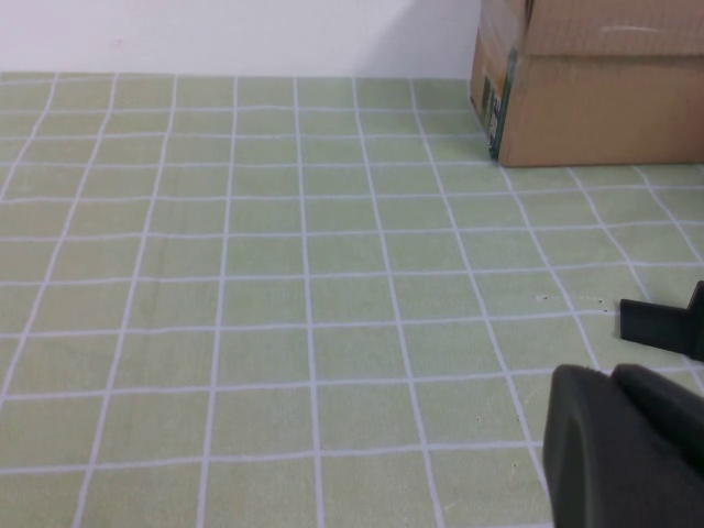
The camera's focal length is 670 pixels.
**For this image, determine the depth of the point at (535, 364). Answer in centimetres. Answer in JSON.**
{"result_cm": 34.4}

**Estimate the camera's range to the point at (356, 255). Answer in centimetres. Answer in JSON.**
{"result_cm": 40.6}

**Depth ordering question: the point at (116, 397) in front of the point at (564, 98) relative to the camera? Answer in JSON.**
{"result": true}

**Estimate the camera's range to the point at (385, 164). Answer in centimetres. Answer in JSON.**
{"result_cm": 48.6}

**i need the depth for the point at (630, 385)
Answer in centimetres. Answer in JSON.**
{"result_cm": 10.0}

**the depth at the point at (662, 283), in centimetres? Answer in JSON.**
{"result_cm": 39.6}

